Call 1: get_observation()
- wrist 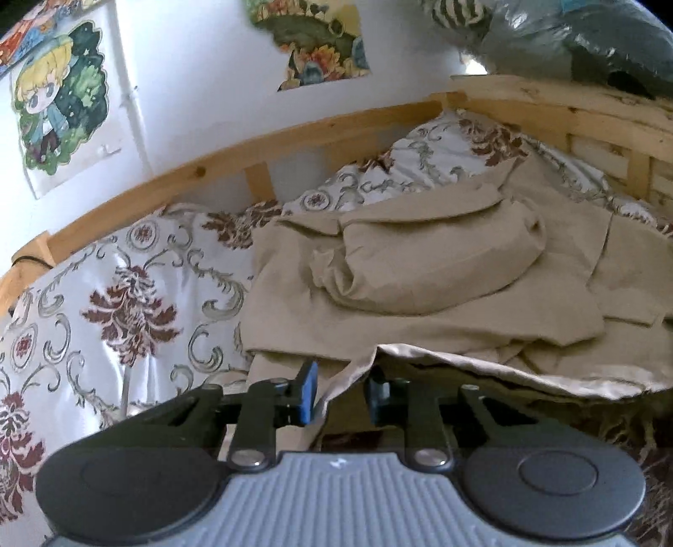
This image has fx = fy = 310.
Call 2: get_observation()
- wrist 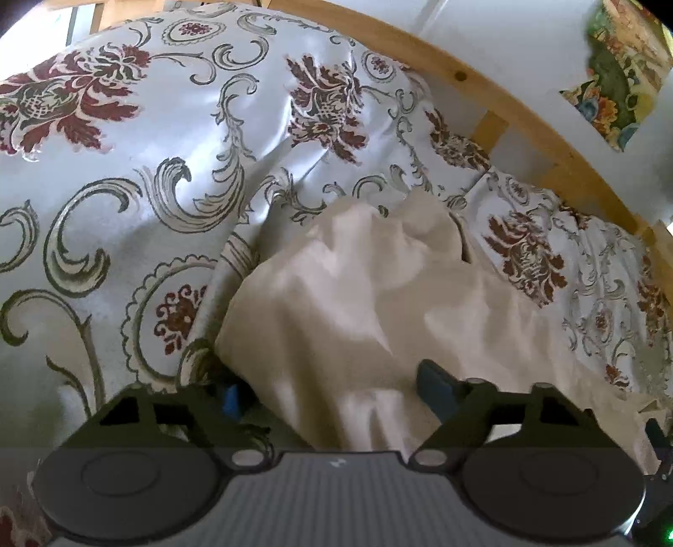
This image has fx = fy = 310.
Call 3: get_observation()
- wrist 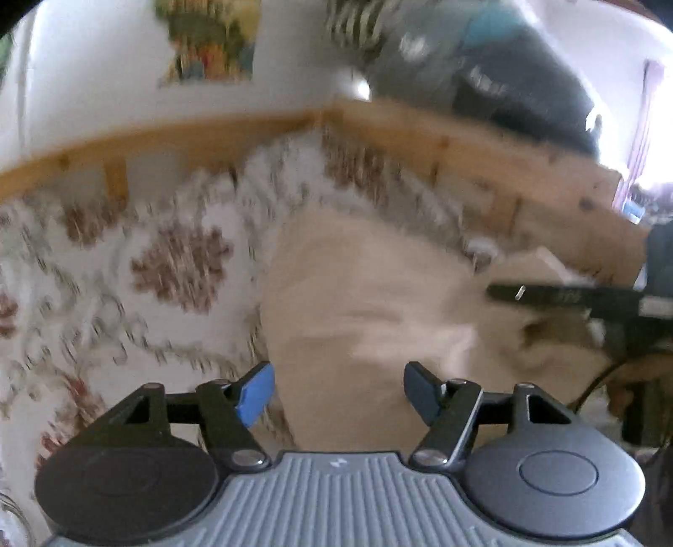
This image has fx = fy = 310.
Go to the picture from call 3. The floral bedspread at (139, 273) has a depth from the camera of 15 inches.
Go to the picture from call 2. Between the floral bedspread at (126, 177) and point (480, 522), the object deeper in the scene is the floral bedspread at (126, 177).
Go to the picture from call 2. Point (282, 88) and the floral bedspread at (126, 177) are 8 inches apart.
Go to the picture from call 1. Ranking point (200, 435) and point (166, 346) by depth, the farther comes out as point (166, 346).
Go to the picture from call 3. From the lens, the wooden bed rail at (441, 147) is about 21 inches away.
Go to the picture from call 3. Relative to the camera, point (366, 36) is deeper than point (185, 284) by 3 inches.
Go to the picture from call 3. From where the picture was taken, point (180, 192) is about 21 inches away.
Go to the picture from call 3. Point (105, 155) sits 17 inches from the camera.
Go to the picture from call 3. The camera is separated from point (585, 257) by 16 inches.
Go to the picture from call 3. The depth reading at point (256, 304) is 15 inches.
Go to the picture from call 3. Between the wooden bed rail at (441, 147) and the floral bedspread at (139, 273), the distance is 22 inches.
